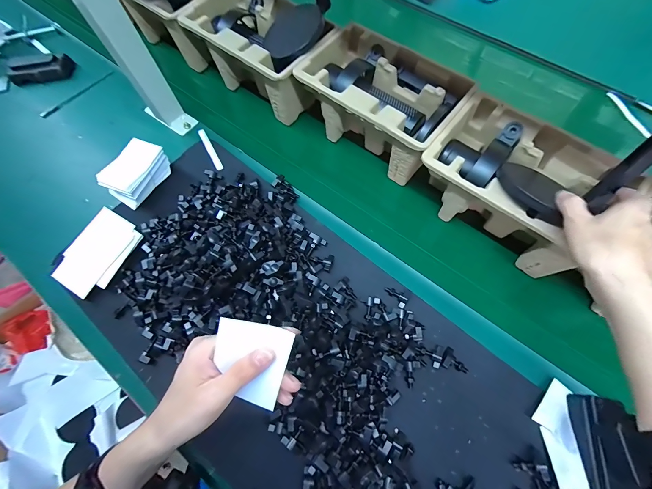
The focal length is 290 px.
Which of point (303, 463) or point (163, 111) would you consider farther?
point (163, 111)

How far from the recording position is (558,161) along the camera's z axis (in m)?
0.377

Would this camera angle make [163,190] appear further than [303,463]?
Yes

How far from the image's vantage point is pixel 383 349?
13.63 inches

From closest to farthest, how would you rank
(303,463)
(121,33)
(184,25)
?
(303,463)
(121,33)
(184,25)

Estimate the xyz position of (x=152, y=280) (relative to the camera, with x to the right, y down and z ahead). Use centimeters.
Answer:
(-22.8, 4.7, 38.5)

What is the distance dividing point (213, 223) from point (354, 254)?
20.0 centimetres

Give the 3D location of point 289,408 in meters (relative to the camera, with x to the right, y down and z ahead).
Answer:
(-0.042, 0.189, 0.339)

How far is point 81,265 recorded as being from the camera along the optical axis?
16.19 inches

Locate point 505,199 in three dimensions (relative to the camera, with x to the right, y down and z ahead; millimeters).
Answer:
(205, -51, 335)

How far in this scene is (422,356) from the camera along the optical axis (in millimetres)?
358

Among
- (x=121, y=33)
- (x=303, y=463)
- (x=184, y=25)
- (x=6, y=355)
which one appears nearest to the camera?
(x=303, y=463)

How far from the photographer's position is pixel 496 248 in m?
0.432

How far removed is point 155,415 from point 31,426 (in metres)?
0.833

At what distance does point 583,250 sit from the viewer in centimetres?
25.0

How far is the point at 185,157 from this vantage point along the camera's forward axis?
1.564 ft

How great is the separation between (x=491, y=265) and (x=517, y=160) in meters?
0.152

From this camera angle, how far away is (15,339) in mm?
784

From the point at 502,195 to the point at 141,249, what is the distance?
467 mm

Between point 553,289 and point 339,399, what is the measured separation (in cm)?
31.3

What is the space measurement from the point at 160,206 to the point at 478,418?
0.513m

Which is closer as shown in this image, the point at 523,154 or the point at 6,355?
the point at 523,154

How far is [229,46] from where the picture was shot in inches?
17.14
